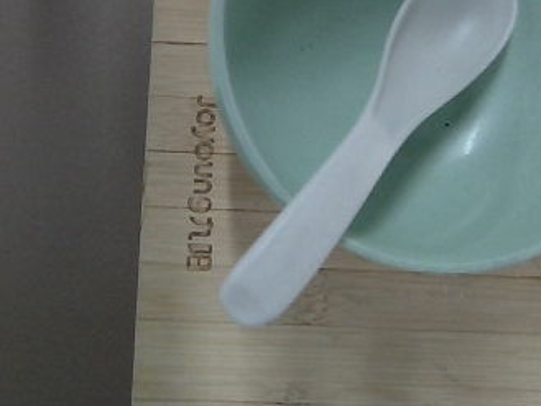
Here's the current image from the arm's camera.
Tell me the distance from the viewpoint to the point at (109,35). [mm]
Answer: 320 mm.
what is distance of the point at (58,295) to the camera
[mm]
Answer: 320 mm.
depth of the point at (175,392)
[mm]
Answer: 312 mm.
